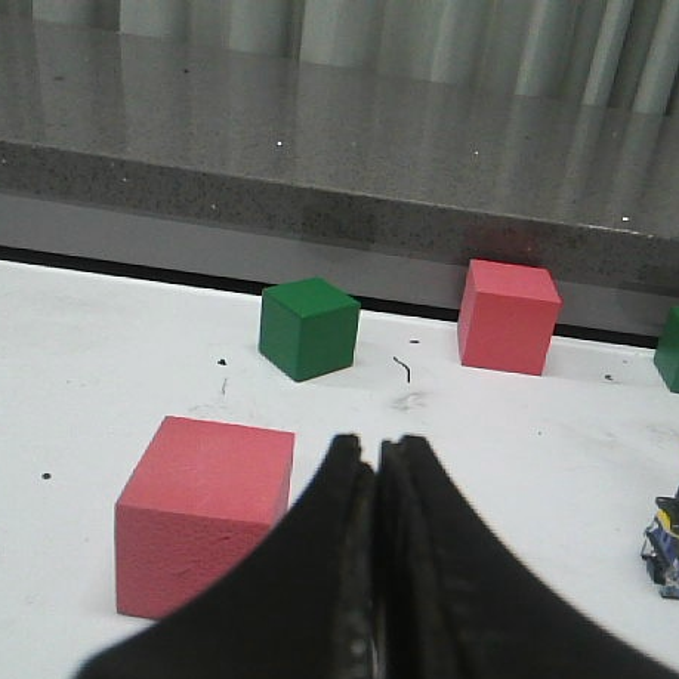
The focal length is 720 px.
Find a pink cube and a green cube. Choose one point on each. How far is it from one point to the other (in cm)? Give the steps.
Pink cube: at (512, 302), depth ≈ 50.0 cm
Green cube: at (308, 317), depth ≈ 45.6 cm
Difference across the image ≈ 13.6 cm
Depth difference = 50.0 - 45.6 = 4.4 cm
Distance = sqrt(difference across the image^2 + depth difference^2) = sqrt(13.6^2 + 4.4^2) = 14.3 cm
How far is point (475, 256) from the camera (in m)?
0.563
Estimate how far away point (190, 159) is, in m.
0.560
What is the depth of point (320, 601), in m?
0.070
